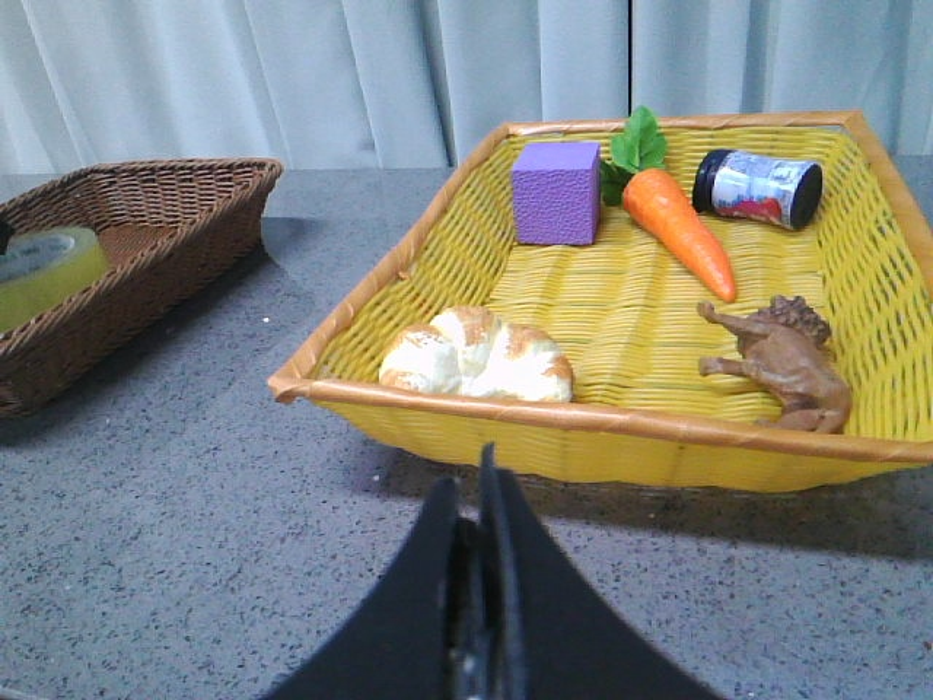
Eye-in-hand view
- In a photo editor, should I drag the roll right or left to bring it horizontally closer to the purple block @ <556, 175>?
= right
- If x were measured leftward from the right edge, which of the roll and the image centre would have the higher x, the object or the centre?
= the object
